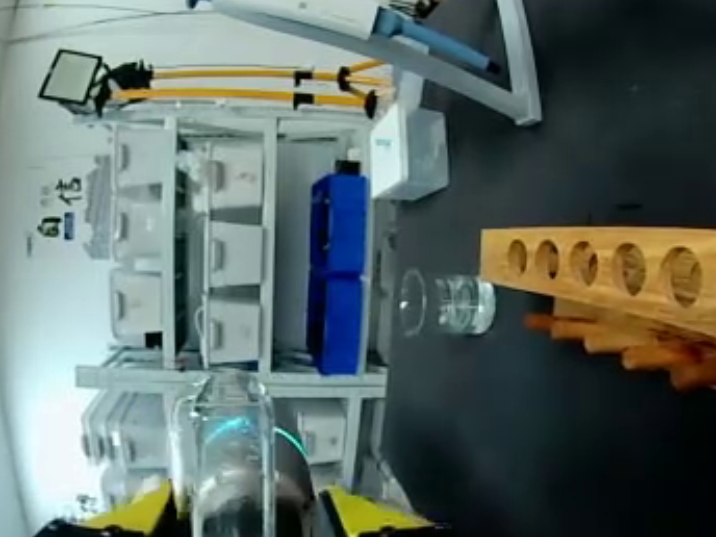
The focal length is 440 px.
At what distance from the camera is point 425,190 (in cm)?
56.9

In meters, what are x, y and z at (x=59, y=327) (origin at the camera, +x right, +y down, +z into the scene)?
(-1.689, 0.302, 2.071)

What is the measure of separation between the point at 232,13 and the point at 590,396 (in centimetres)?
38.2

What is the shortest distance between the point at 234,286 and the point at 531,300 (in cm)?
159.8

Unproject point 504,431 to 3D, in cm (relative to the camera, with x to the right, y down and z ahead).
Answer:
(14.6, 14.6, 38.1)

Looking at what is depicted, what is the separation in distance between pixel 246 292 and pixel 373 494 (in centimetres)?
123.0

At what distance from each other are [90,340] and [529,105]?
247.6 cm

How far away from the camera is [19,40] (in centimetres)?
191.3

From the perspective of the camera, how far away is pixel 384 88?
5.911 feet

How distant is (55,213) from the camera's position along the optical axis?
2.041 metres

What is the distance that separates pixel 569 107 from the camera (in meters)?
0.305

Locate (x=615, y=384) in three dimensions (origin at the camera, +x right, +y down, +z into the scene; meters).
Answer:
(0.179, 0.068, 0.254)

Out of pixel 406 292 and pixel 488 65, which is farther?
pixel 406 292

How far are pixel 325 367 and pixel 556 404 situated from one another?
159.0 centimetres

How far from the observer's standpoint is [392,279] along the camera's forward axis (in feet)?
7.415

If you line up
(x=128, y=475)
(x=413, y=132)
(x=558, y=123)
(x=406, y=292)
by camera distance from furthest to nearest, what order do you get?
(x=128, y=475) > (x=413, y=132) > (x=406, y=292) > (x=558, y=123)

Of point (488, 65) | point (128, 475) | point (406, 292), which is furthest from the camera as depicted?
point (128, 475)

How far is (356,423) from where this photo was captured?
195.1cm

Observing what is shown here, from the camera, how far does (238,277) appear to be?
67.62 inches

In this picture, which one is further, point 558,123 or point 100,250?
point 100,250

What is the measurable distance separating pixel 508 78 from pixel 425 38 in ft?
0.563

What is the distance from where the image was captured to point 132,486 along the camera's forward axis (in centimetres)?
172.4

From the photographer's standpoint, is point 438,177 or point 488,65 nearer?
point 488,65
